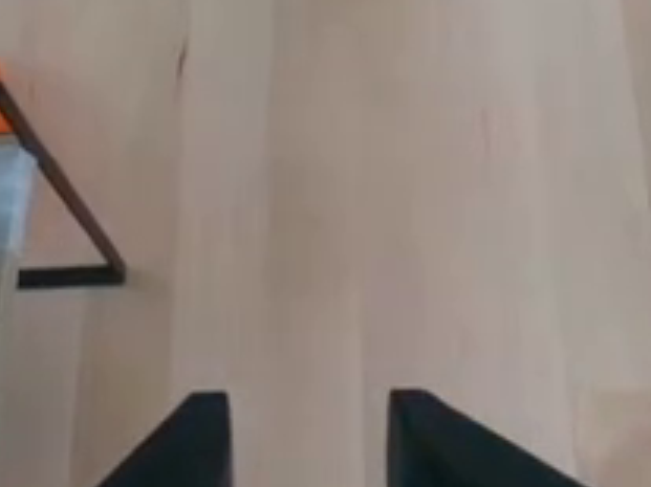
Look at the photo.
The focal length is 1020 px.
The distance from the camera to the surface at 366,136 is 0.55 meters.
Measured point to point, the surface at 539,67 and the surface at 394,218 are 0.12 meters apart.
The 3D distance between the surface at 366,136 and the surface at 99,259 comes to 0.16 meters.
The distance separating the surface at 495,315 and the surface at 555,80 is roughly 0.14 meters.
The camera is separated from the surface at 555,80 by 0.55 meters.
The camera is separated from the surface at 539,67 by 0.55 meters.
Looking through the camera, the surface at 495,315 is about 0.50 meters away.
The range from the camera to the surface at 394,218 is 0.53 meters.
